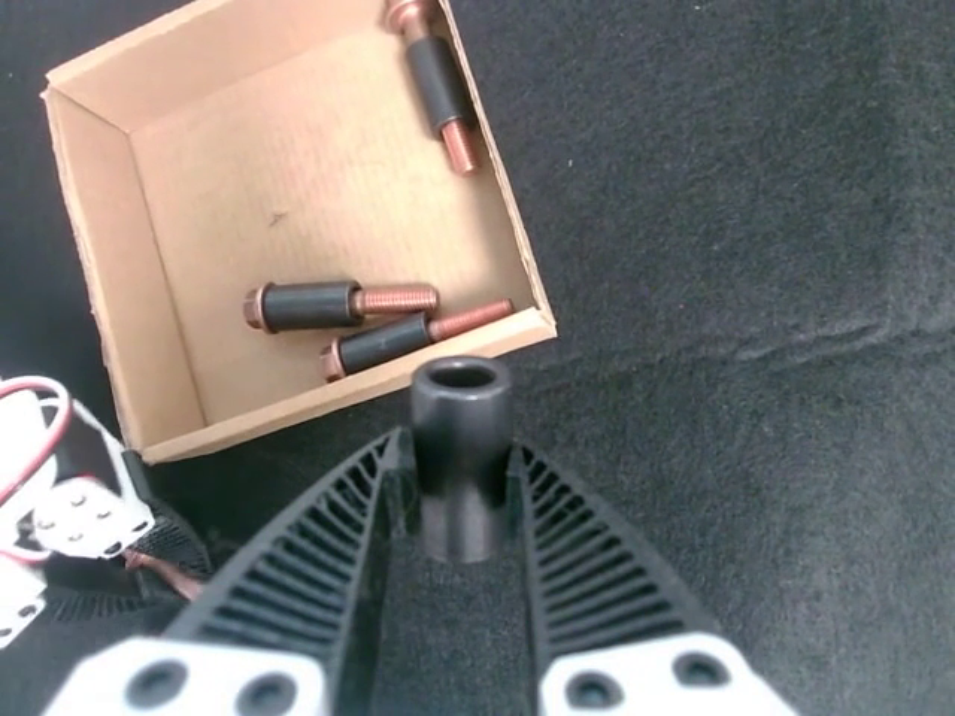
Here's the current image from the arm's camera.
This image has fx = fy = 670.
* **the black cylindrical sleeve span across (centimeters):** 1.7
* **real length of the black cylindrical sleeve (centimeters):** 4.0
* **range to the black cylindrical sleeve (centimeters):** 11.9
